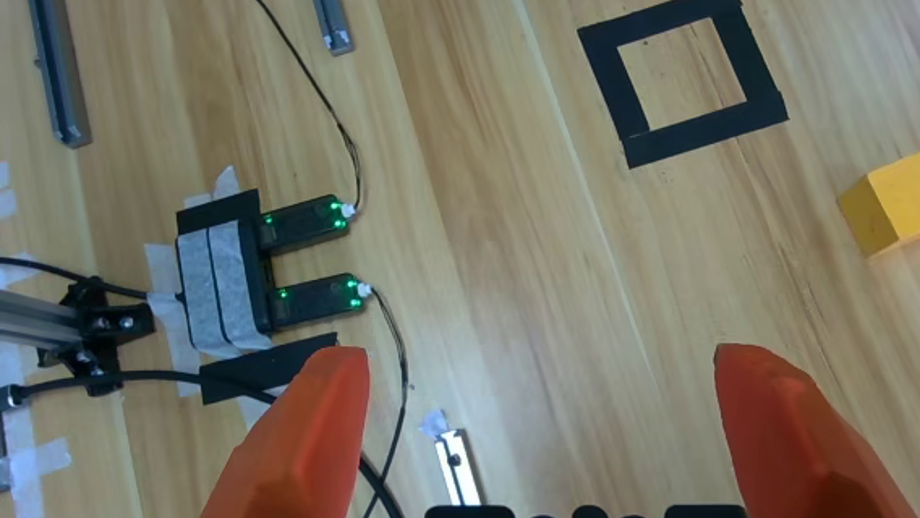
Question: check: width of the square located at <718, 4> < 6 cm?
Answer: nope

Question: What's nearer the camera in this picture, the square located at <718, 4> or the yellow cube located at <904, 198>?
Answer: The yellow cube, I think.

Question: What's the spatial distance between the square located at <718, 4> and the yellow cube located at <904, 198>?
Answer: Looks like 17.3 cm.

